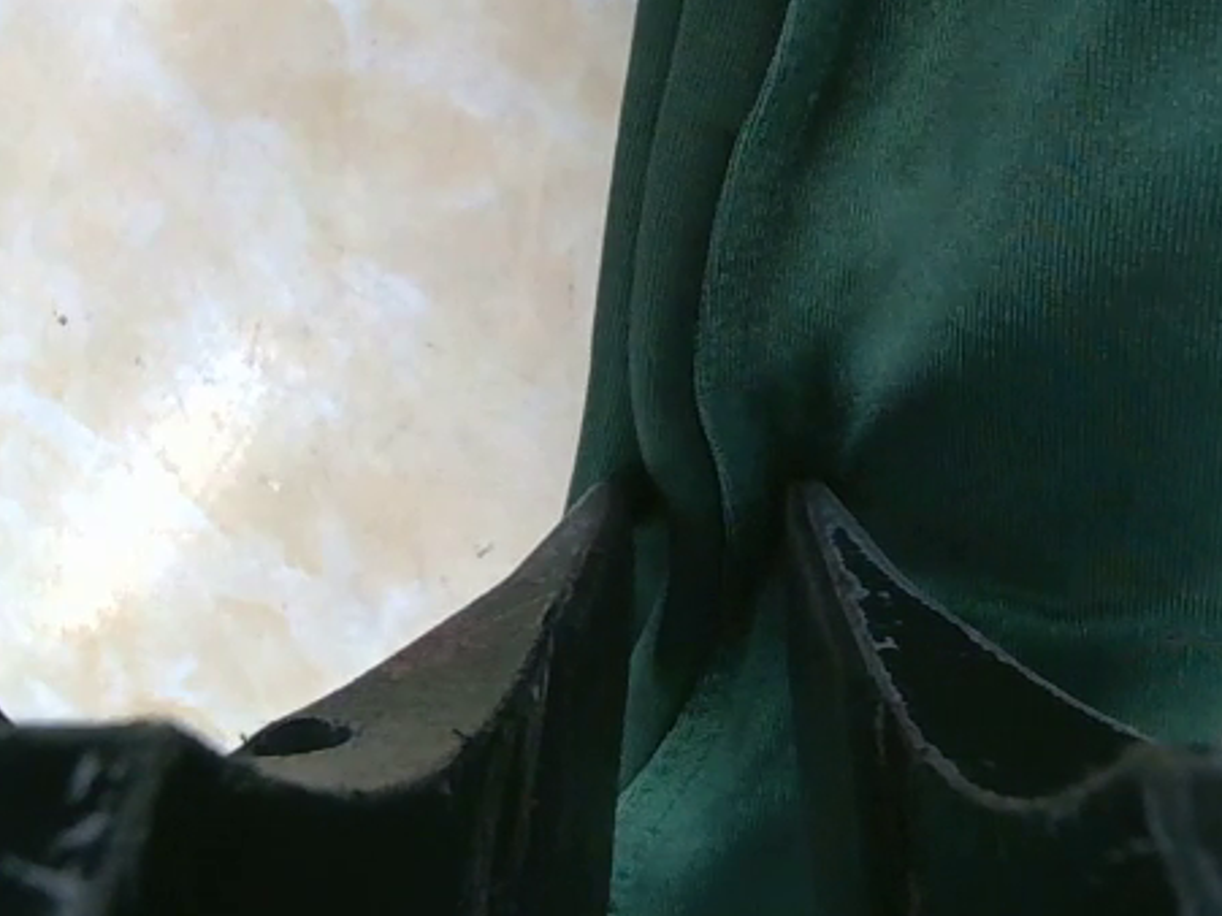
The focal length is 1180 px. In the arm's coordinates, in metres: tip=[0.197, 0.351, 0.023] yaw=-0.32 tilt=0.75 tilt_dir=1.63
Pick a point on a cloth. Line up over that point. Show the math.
Cloth: pixel (1014, 109)
Going straight down, the gripper lands at: (709, 508)
Error right in the picture ≈ 0.035 m
Error up in the picture ≈ 0.050 m
Picture right, in the arm's axes = (cos(yaw), sin(yaw)) = (cos(-0.32), sin(-0.32)) = (0.949, -0.315)
Picture up, in the arm's axes = (-sin(yaw), cos(yaw)) = (0.315, 0.949)
Move = error right × picture right + error up × picture up = 0.035 × (0.949, -0.315) + 0.050 × (0.315, 0.949) = (0.049, 0.036) m
Target = tip + move = (0.197, 0.351) + (0.049, 0.036) = (0.246, 0.387) m
Length of the move = √(0.049² + 0.036²) = 0.061 m
Already lined up (within 0.02 m)? 0.061 ≥ 0.02, so no
